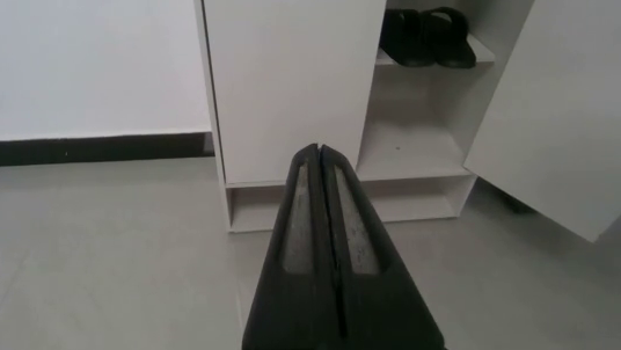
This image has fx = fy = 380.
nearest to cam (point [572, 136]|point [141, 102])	point [572, 136]
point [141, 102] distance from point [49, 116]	21 centimeters
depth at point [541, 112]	60 centimeters
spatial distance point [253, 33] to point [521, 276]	68 centimeters
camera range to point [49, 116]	80 centimeters
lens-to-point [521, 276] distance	76 centimeters
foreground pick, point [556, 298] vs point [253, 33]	point [253, 33]
